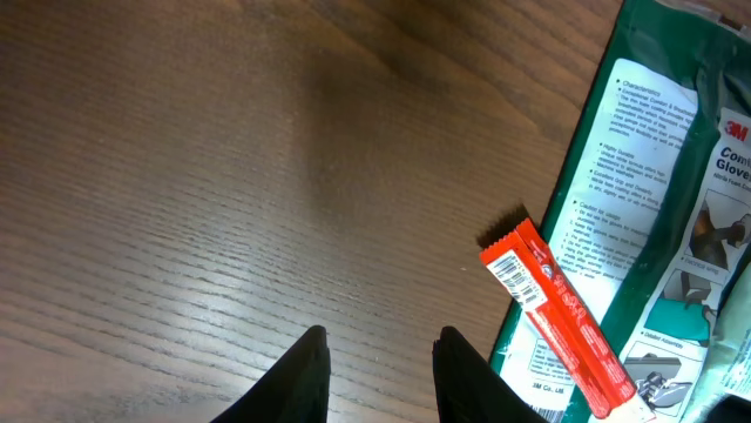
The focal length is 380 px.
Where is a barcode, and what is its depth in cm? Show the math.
Position in the image: (507, 268)
Edges: (500, 258), (536, 306)
Span in the image = √((536 − 500)² + (306 − 258)²) = 60 px
True span ≈ 3.2 cm
Distance from the camera = focal length × true span / span in the image = 380 × 3.2 / 60 = 20.3 cm
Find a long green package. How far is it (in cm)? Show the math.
Position in the image: (645, 228)
Edges: (608, 339), (725, 24)
Span in the image = √((725 − 608)² + (339 − 24)²) = 336 px
True span ≈ 18.7 cm
Distance from the camera = focal length × true span / span in the image = 380 × 18.7 / 336 = 21.1 cm
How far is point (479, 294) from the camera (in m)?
0.211
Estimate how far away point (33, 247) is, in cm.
17.0
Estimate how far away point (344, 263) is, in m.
0.196
